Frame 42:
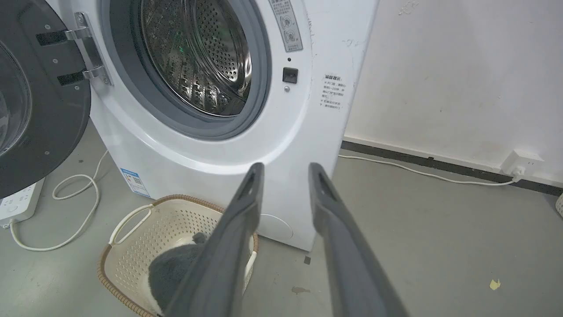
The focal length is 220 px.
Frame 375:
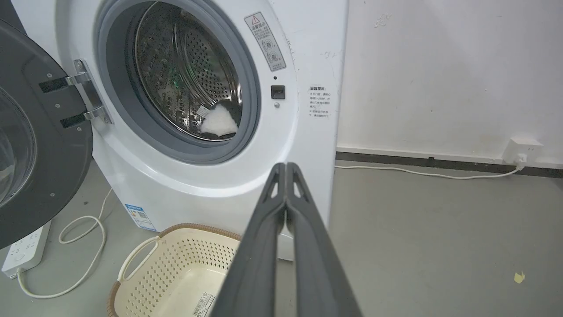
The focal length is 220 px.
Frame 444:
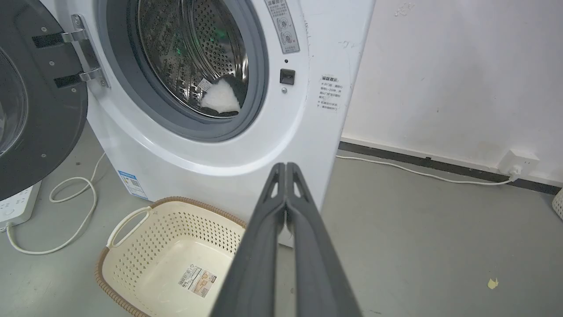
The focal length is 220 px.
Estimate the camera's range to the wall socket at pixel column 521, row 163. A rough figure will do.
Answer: approx. 0.73 metres
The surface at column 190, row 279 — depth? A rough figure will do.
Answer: approx. 0.53 metres
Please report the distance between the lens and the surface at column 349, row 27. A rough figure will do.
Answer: approx. 0.25 metres
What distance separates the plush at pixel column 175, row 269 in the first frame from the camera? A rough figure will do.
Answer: approx. 0.43 metres
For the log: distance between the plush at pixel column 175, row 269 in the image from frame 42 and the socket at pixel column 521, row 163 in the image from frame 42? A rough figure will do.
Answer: approx. 1.14 metres
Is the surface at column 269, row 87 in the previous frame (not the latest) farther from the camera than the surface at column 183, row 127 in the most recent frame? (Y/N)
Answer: N
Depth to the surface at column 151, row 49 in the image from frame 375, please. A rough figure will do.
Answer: approx. 0.48 metres
